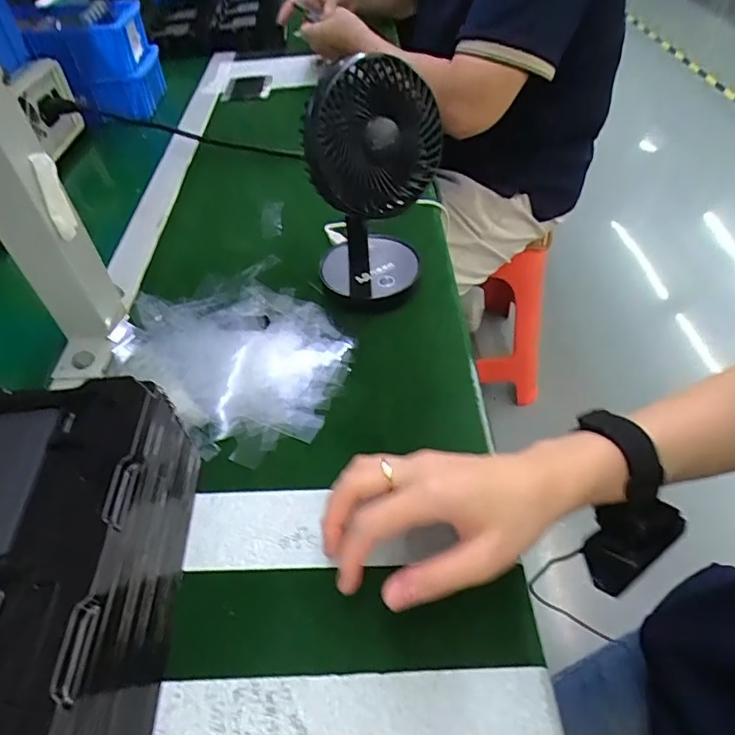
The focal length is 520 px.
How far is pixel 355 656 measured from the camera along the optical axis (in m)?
0.28

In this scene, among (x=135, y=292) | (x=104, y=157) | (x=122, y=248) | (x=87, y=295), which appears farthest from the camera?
(x=104, y=157)

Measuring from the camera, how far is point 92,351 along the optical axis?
0.44m

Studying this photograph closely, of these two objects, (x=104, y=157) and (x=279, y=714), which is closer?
(x=279, y=714)

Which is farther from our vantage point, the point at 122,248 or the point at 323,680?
the point at 122,248

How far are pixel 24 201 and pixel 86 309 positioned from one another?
98 mm

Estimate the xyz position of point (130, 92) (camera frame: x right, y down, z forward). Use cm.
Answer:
(-35.0, -40.6, 76.6)

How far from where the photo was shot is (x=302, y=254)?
519 mm

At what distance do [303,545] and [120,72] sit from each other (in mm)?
750

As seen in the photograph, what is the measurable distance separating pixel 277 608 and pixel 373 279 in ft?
0.90

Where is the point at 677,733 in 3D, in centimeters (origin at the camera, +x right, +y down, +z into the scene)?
(21.7, 25.6, 36.2)

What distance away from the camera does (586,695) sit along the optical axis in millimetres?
430

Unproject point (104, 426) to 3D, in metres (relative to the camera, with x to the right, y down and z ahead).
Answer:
(-0.145, 0.033, 0.287)

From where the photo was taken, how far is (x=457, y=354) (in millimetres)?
477

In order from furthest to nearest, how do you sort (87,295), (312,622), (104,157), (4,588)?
1. (104,157)
2. (87,295)
3. (312,622)
4. (4,588)

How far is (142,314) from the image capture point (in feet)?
1.55

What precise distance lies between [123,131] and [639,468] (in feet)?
2.60

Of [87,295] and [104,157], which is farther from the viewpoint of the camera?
[104,157]

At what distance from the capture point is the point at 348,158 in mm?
345

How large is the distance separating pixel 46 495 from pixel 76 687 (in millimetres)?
100

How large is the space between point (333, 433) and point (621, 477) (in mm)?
191

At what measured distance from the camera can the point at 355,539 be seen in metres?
0.27

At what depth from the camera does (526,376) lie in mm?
1496
